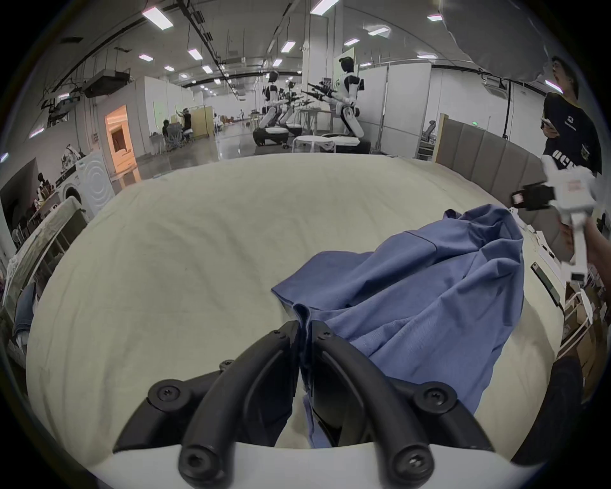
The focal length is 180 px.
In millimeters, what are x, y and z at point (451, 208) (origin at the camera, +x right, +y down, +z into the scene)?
(440, -112, 423)

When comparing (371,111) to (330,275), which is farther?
(371,111)

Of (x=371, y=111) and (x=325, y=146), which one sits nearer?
(x=325, y=146)

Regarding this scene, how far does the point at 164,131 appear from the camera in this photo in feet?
12.598

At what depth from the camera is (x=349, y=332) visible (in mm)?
139

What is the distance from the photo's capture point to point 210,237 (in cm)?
28.8

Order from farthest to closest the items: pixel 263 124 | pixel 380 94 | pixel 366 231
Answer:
pixel 263 124 → pixel 380 94 → pixel 366 231

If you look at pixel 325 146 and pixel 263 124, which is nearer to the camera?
pixel 325 146

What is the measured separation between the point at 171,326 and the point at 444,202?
0.698 m

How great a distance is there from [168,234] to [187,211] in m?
0.087

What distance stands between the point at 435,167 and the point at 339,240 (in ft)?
3.464

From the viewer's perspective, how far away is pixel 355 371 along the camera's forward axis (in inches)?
2.54

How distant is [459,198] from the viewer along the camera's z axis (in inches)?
19.53

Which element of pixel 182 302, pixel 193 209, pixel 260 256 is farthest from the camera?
pixel 193 209

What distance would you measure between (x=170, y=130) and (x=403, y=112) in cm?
631.1

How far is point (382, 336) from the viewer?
132 mm

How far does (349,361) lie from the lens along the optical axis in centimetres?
6.9

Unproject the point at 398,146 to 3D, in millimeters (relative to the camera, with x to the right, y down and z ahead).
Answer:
(1582, -1692, 2540)

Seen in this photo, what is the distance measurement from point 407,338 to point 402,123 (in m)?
3.333

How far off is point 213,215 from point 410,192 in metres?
0.535

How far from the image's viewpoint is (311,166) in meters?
0.609

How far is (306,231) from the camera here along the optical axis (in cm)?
30.3

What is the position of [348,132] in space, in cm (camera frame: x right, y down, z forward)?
(68.7, -180.2, 247.0)
